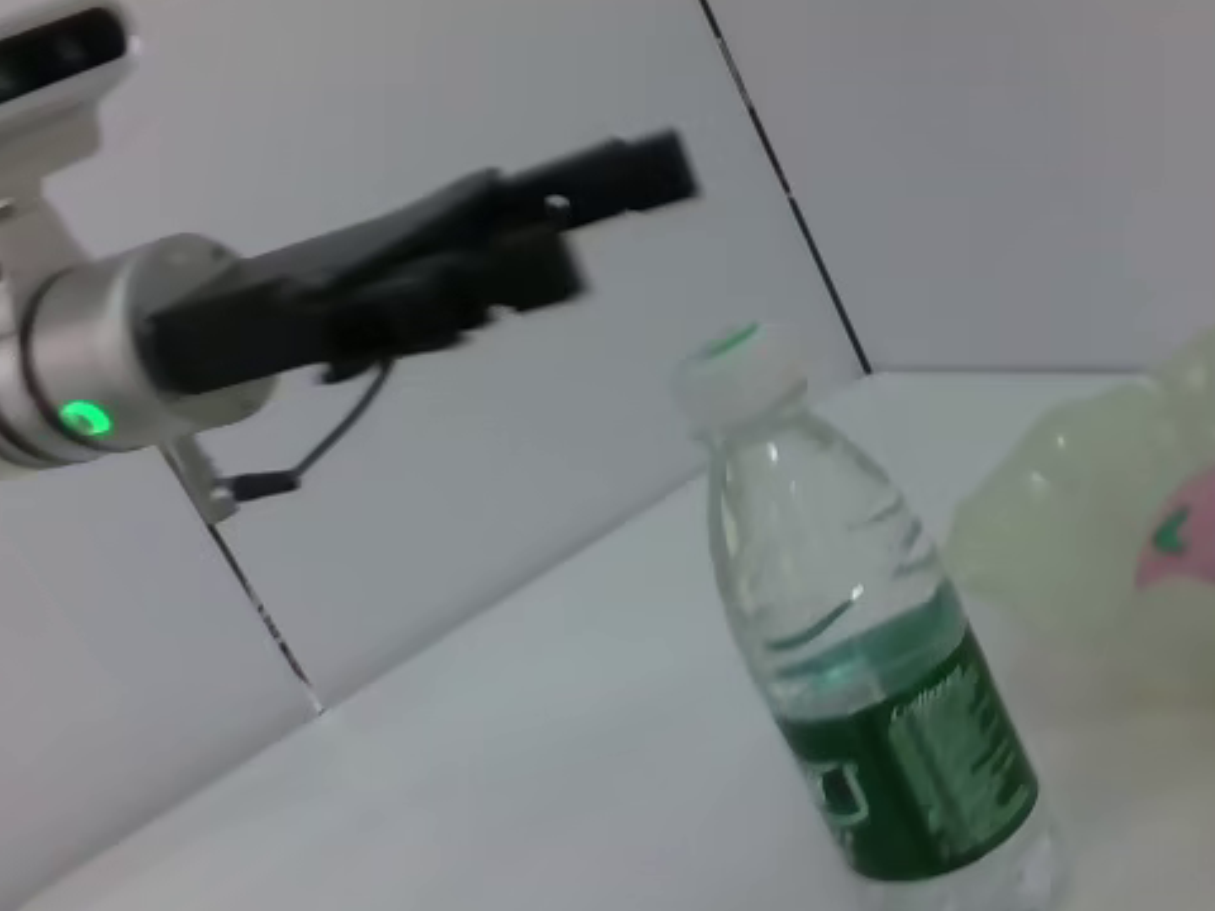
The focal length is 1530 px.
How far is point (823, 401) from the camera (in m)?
0.979
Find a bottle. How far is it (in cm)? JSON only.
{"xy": [851, 631], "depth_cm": 40.0}
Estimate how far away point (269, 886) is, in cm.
69.1
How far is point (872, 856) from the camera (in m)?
0.418
